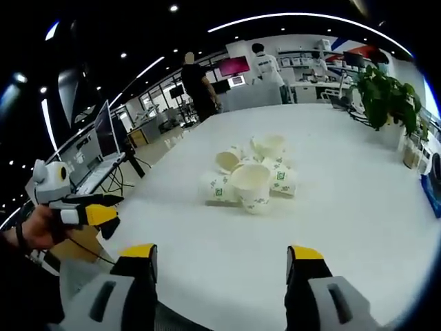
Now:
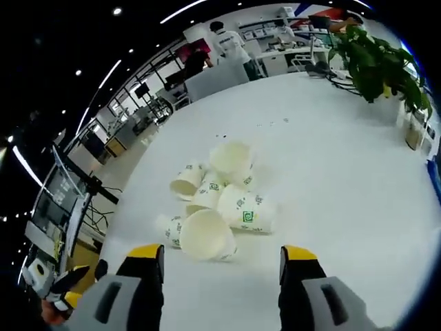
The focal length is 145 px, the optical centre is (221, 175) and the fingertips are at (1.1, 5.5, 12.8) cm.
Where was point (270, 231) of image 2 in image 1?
[294, 194]
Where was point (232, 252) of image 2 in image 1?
[265, 201]
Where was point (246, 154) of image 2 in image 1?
[281, 142]
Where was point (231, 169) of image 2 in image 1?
[270, 146]
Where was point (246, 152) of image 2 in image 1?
[281, 141]
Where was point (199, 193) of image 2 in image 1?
[244, 160]
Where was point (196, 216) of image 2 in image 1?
[247, 166]
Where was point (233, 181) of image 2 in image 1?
[270, 156]
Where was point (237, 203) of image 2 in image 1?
[274, 166]
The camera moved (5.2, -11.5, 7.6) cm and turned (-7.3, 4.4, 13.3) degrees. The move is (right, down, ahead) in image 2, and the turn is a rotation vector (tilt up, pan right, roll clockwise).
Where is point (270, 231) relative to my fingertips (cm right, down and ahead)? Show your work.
In image 1: (294, 194)
Lens distortion: too large to triangulate
Depth ≈ 19.2 cm
Right of the camera ≈ 7.2 cm
Down from the camera ≈ 8.1 cm
Offset = (right, down, depth) - fingertips = (7.2, 8.1, 19.2) - (1.1, 5.5, 12.8) = (6.1, 2.6, 6.4) cm
If I closed now, would that point be between the fingertips? no
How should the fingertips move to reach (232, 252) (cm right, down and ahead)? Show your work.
In image 1: (265, 201)
Lens distortion: too large to triangulate
Depth ≈ 19.2 cm
Right of the camera ≈ 1.7 cm
Down from the camera ≈ 11.3 cm
Offset = (right, down, depth) - fingertips = (1.7, 11.3, 19.2) - (1.1, 5.5, 12.8) = (0.6, 5.8, 6.4) cm
If I closed now, would that point be between the fingertips? no
